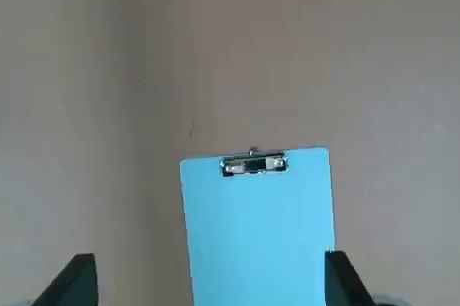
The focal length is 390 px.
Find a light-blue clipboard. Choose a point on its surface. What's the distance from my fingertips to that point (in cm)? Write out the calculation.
Where the fingertips would meet: at (214, 254), depth ≈ 15.6 cm
Light-blue clipboard: at (260, 258), depth ≈ 58.7 cm
Forward = object depth − fingertip depth = 58.7 − 15.6 = 43.1 cm
Right of the fingertips ≈ 4.7 cm
Down from the fingertips ≈ 15.8 cm
Total distance = √(forward² + right² + down²) = √(43.1² + 4.7² + 15.8²) = 46.1 cm
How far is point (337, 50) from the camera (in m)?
0.567
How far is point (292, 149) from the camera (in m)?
0.576
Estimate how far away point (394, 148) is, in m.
0.572
